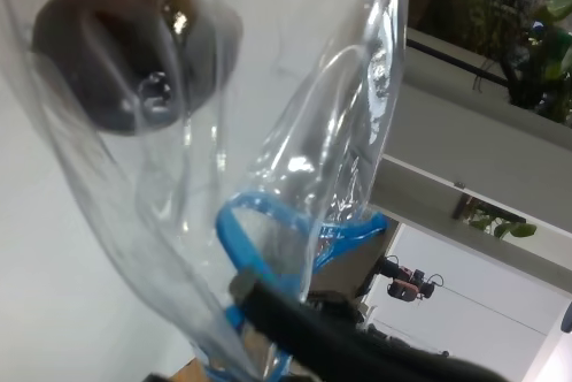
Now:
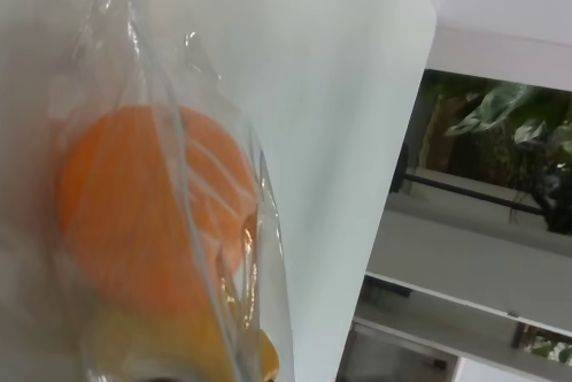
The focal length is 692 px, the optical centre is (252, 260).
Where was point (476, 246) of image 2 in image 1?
[435, 112]
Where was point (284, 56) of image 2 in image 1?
out of view
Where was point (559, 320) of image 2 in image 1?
[503, 195]
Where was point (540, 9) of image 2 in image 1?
out of view
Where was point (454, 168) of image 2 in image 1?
[426, 26]
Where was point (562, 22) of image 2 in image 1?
out of view
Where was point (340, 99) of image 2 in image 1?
out of view
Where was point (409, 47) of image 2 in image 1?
out of view
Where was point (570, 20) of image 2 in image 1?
out of view
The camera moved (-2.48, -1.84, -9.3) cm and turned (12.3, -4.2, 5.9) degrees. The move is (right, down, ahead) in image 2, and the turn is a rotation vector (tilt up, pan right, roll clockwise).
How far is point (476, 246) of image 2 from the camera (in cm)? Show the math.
Same point in image 1: (435, 112)
Lens distortion: small
Without the rotation = (435, 112) rotated by (-12.3, 4.2, -5.9) degrees = (476, 241)
Disparity in y = 241 - 246 = -5 px, too small to triangulate
Depth ≈ 358.9 cm
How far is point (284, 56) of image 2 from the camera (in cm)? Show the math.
Same point in image 1: out of view, so can't triangulate
Depth ≈ 46.3 cm
